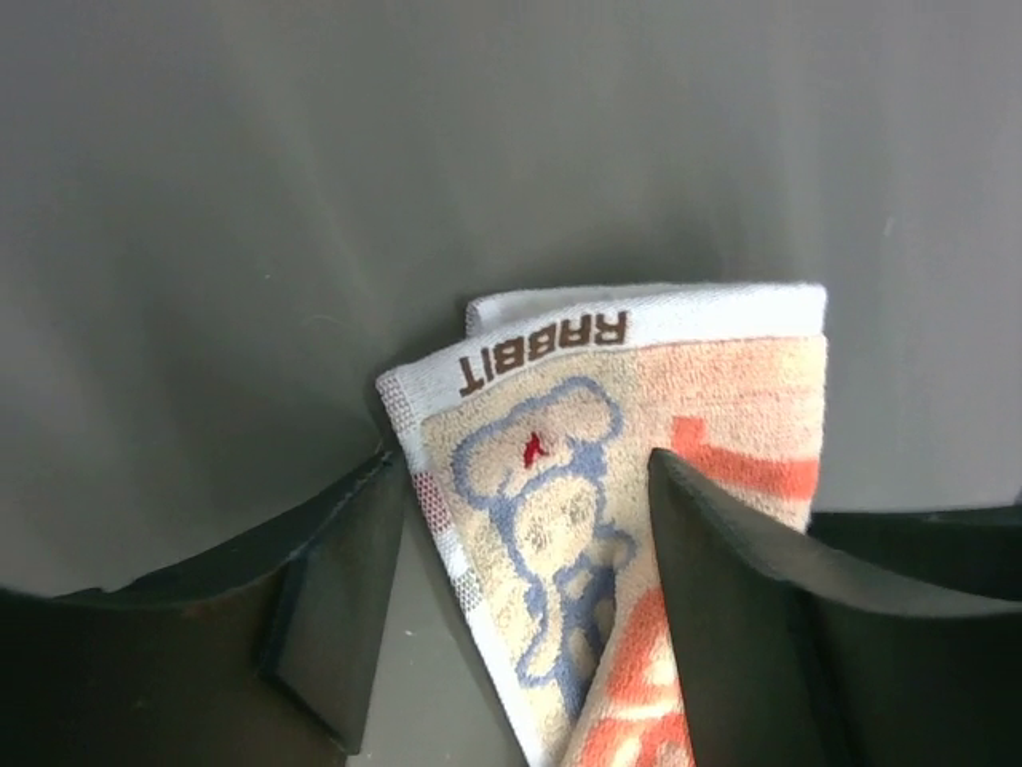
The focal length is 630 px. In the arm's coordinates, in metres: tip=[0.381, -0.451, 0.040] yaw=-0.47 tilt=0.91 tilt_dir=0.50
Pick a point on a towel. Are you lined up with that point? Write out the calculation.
Towel: pixel (530, 424)
Spot straight below the gripper: (499, 455)
Offset right in the picture ~ 0.008 m
Offset up in the picture ~ 0.008 m
Picture right, in the arm's axes = (cos(yaw), sin(yaw)) = (cos(-0.47), sin(-0.47)) = (0.892, -0.453)
Picture up, in the arm's axes = (-sin(yaw), cos(yaw)) = (0.453, 0.892)
Move = offset right * picture right + offset up * picture up = 0.008 * (0.892, -0.453) + 0.008 * (0.453, 0.892) = (0.011, 0.004) m
New position = tip + move = (0.381, -0.451) + (0.011, 0.004) = (0.392, -0.447) m
Distance to move = sqrt(0.011**2 + 0.004**2) = 0.012 m
Lined up (within 0.02 m)? 0.012 < 0.02, so yes
